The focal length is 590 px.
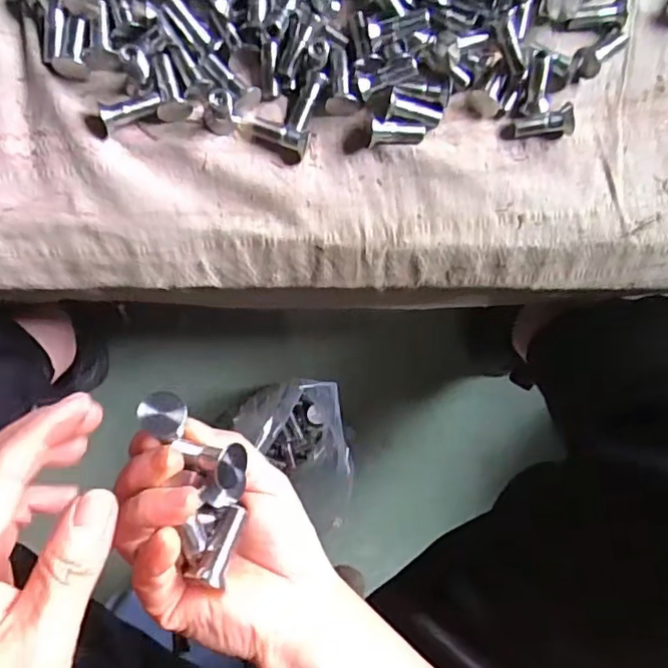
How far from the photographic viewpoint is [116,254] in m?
0.34

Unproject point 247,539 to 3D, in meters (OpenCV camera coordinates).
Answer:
(-0.040, 0.094, 0.270)

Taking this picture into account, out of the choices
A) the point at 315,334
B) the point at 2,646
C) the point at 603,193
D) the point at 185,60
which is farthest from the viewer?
the point at 315,334

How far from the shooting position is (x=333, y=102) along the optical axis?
1.136 ft

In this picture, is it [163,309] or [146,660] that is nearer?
[146,660]

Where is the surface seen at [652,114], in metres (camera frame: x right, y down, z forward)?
(0.207, -0.142, 0.383)

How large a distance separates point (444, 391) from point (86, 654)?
45.1 centimetres

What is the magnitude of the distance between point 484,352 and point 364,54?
0.39 meters

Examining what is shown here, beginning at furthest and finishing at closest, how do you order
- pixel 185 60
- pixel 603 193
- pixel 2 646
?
pixel 603 193, pixel 185 60, pixel 2 646

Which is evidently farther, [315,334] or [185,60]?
[315,334]

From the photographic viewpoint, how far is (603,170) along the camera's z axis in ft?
1.23

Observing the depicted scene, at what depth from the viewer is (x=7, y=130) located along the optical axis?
13.24 inches

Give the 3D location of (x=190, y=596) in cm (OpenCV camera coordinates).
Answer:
(-6.2, 11.3, 25.4)

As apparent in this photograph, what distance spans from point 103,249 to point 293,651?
23.4 centimetres

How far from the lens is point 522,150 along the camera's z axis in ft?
1.21

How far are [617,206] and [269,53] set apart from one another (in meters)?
0.23

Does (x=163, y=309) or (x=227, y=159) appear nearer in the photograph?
(x=227, y=159)

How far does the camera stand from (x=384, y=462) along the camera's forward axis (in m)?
0.66

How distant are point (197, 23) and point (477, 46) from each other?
16.5 cm

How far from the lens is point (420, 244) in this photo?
1.184ft

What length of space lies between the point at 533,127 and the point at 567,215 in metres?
0.06

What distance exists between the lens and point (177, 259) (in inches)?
13.60

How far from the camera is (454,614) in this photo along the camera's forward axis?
33.2 centimetres
